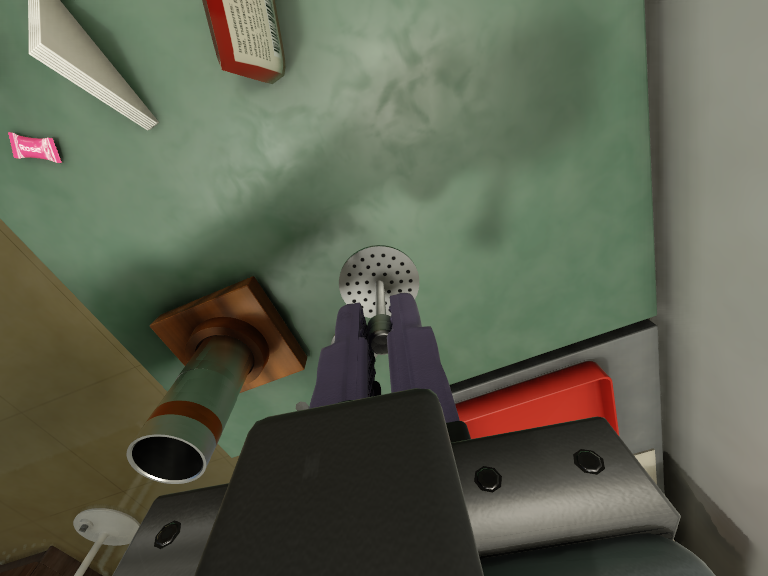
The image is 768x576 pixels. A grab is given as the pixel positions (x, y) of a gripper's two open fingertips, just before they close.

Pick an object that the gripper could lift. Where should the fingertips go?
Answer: [[28, 121], [43, 171]]

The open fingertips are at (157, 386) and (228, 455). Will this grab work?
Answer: Yes

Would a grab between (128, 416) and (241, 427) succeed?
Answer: Yes

